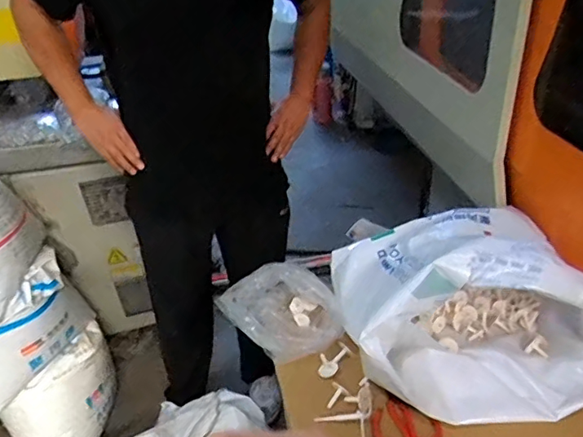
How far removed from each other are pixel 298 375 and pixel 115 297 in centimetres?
100.0

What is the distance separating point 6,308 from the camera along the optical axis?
126.6 cm

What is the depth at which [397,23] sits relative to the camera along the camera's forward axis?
1360 millimetres

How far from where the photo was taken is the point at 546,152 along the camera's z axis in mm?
911

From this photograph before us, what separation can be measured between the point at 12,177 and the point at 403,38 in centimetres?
110.5

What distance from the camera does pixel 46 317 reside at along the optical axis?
1.406m

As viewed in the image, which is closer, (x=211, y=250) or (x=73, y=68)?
(x=73, y=68)

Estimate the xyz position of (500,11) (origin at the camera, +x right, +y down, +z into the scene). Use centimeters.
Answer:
(36.2, -35.9, 86.8)

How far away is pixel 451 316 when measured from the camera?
95.1 cm

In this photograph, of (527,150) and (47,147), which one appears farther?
(47,147)

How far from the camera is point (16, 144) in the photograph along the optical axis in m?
1.403

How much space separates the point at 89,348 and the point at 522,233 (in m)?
1.206

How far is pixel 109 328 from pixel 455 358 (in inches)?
48.98

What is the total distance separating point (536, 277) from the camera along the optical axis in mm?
727

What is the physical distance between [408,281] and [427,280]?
0.100 ft

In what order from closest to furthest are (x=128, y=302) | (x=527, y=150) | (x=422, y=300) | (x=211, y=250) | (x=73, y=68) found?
1. (x=422, y=300)
2. (x=527, y=150)
3. (x=73, y=68)
4. (x=211, y=250)
5. (x=128, y=302)

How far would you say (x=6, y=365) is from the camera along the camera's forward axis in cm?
135.2

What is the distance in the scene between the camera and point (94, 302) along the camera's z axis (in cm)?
167.5

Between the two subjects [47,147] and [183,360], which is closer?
[47,147]

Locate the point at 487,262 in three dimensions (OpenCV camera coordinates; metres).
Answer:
(0.297, 0.066, 0.754)

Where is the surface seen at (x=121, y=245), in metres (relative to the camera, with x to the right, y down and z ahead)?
(-0.515, 0.085, 1.624)

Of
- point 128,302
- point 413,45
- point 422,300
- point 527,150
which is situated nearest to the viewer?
point 422,300

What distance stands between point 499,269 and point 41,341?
1.194 m
